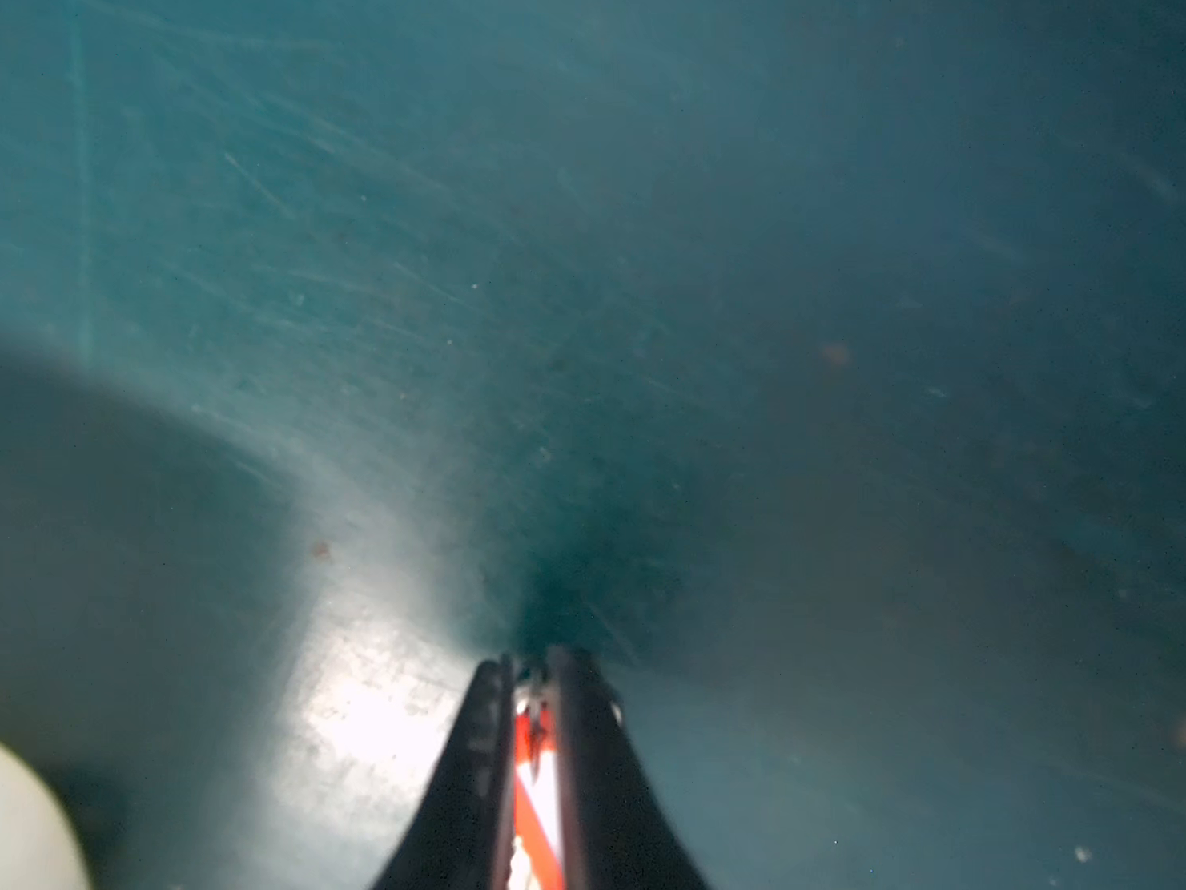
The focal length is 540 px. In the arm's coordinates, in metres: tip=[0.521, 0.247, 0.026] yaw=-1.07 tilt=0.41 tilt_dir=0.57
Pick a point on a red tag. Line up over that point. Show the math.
Red tag: pixel (533, 767)
Going straight down, the gripper lands at: (546, 697)
Error right in the image ~ -0.002 m
Error up in the image ~ -0.007 m
Image right, in the arm's axes = (cos(yaw), sin(yaw)) = (cos(-1.07), sin(-1.07)) = (0.480, -0.877)
Image up, in the arm's axes = (-sin(yaw), cos(yaw)) = (0.877, 0.480)
Move = error right * image right + error up * image up = -0.002 * (0.480, -0.877) + (-0.007) * (0.877, 0.480) = (-0.007, -0.002) m
New position = tip + move = (0.521, 0.247) + (-0.007, -0.002) = (0.514, 0.245) m
Distance to move = sqrt((-0.007)**2 + (-0.002)**2) = 0.007 m
Lined up before the move (within 0.02 m)? 0.007 < 0.02, so yes
